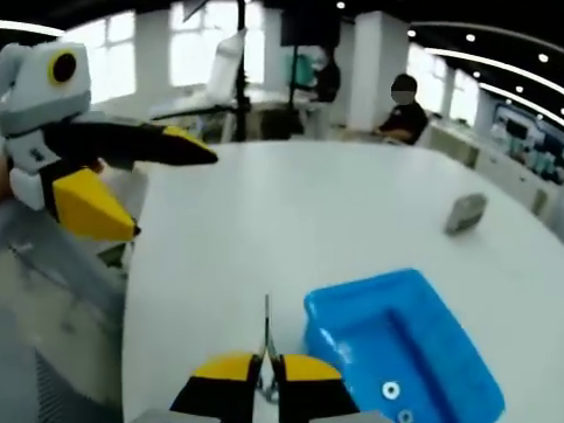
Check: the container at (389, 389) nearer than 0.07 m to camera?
Nope
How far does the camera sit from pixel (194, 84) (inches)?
134.7 in
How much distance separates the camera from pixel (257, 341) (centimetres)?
19.4 cm
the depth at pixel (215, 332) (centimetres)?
19.8 cm
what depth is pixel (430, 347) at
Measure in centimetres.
17.2 cm
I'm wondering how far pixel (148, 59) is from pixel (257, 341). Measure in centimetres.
427.1 cm
